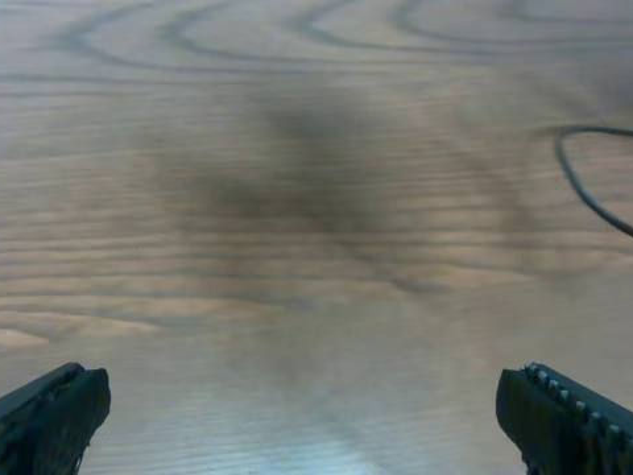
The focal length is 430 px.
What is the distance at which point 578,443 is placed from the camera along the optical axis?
0.07m

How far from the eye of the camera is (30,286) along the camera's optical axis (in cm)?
29.0

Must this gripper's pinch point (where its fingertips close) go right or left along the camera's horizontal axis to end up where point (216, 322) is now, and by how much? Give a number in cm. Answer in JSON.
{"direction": "left", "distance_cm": 6.5}

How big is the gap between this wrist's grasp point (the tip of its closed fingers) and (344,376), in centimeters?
20.4

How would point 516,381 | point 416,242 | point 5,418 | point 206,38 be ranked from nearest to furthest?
point 5,418, point 516,381, point 416,242, point 206,38

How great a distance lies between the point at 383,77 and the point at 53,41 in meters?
0.28

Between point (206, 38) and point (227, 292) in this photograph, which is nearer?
point (227, 292)

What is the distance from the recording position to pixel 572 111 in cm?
36.9

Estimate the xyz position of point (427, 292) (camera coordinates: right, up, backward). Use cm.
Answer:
(8.0, -3.9, -31.1)

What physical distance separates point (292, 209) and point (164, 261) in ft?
0.33

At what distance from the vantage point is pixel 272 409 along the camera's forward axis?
0.914 feet

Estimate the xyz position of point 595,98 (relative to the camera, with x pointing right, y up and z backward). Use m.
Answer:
(0.242, 0.121, -0.375)

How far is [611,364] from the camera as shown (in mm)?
305

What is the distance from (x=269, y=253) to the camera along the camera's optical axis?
31.0cm

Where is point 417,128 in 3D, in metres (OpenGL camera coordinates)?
(0.082, 0.089, -0.352)

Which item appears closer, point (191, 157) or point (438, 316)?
point (438, 316)

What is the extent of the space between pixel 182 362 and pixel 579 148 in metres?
0.35

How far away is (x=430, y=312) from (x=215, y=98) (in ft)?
0.78

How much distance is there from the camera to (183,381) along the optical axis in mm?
279

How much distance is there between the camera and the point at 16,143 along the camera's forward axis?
0.32 meters

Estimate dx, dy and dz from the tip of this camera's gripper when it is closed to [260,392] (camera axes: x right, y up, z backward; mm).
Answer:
(-34, -68, -186)

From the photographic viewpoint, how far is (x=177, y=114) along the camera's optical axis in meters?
0.34

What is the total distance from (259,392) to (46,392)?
21.9 centimetres

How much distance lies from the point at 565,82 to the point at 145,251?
1.237ft

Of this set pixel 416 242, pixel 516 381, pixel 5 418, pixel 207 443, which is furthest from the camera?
pixel 416 242

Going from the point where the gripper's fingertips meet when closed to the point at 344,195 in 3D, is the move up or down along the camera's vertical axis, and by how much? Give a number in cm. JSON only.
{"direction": "up", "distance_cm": 6.5}

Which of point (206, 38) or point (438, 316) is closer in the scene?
point (438, 316)
